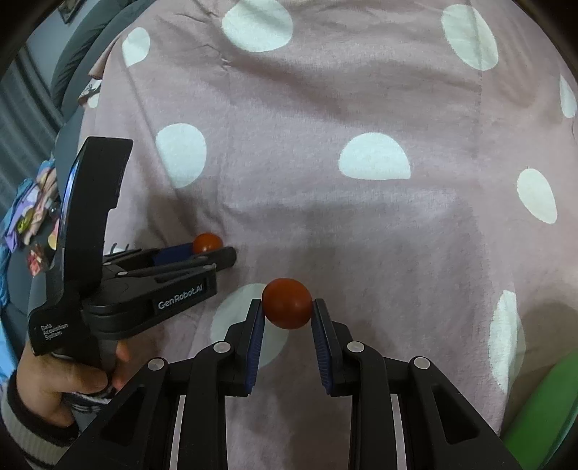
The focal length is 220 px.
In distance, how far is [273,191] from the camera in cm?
19.2

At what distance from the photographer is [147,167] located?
0.210 metres

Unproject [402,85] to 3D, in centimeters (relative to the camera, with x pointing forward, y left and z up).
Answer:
(13.9, -10.2, 14.4)

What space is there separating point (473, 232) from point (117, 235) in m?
0.336

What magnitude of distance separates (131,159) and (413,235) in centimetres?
30.2

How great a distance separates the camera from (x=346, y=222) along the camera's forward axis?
0.169 m

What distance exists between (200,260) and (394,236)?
0.137 m

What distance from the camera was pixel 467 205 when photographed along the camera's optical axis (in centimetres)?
11.8

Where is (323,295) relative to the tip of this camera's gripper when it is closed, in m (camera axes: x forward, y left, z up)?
(0.027, -0.024, 0.002)

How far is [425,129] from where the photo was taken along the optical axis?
6.40 inches

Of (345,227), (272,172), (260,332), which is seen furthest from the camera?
(272,172)

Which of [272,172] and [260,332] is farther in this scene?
[272,172]

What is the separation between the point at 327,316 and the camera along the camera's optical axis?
97 millimetres

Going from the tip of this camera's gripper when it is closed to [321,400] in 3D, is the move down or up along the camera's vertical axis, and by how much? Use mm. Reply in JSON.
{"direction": "down", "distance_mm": 60}

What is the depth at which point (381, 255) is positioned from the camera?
15.1cm

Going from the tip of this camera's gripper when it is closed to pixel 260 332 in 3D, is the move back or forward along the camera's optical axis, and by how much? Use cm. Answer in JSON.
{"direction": "back", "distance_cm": 2.9}

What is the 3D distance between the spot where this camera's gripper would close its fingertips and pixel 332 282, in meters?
0.045

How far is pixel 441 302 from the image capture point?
10.7cm

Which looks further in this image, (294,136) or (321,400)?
(294,136)

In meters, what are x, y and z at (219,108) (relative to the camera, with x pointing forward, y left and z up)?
(0.196, 0.073, 0.149)

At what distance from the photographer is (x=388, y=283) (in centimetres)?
14.0

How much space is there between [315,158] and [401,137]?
0.090m

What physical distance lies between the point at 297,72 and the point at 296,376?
0.797 feet

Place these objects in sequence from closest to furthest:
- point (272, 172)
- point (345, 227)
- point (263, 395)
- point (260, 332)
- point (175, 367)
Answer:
point (175, 367), point (260, 332), point (263, 395), point (345, 227), point (272, 172)

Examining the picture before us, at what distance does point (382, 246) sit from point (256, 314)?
10.4cm

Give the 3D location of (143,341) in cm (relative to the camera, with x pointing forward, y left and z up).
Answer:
(15.9, 13.2, -8.6)

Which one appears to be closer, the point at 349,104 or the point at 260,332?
the point at 260,332
